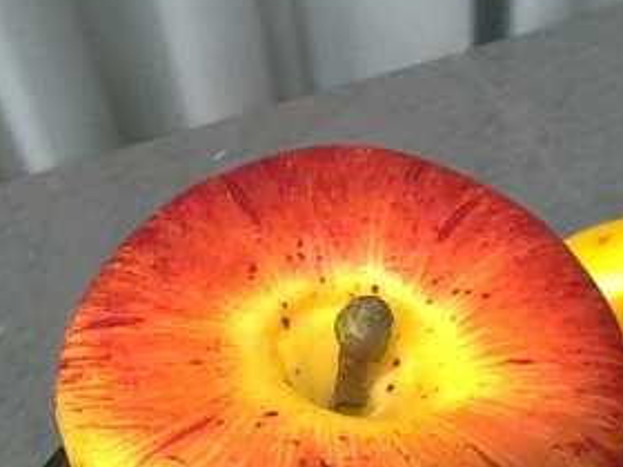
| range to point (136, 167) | 44 centimetres |
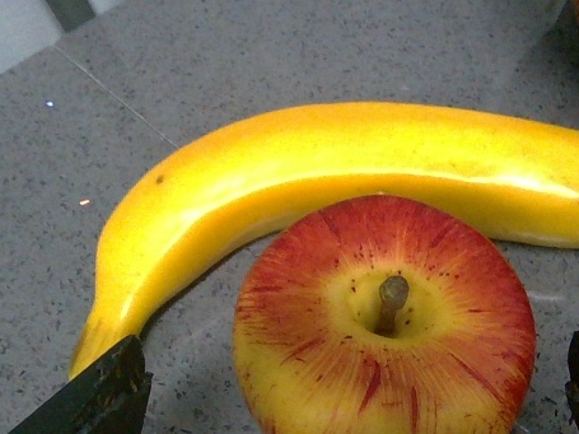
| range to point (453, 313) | 10 centimetres |
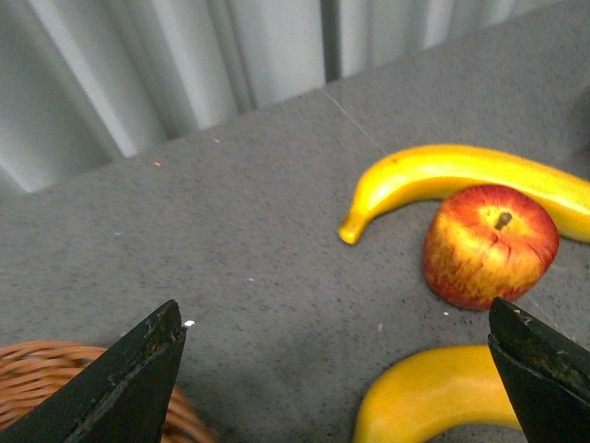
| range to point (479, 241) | 20 centimetres |
